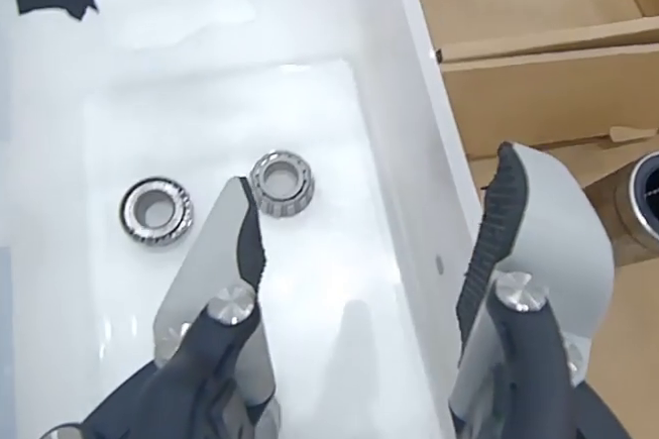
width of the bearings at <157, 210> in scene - 4 cm
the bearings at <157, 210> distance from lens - 27 cm
